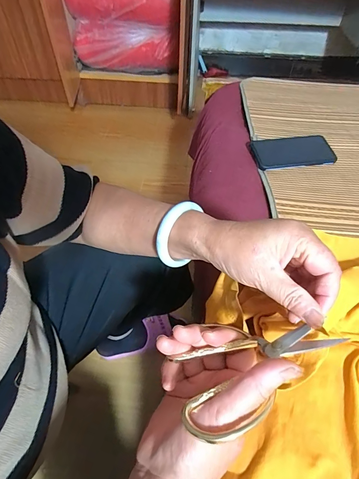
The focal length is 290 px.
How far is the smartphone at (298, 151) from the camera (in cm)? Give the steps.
Edge pixels: (252, 156), (331, 148)
Actual size across the line of sight ≈ 15.7 cm
Apparent size = √((331 − 252)² + (156 − 148)²) = 79 px
Distance from the camera = focal length × actual size ÷ apparent size = 290 × 15.7 ÷ 79 = 57.6 cm
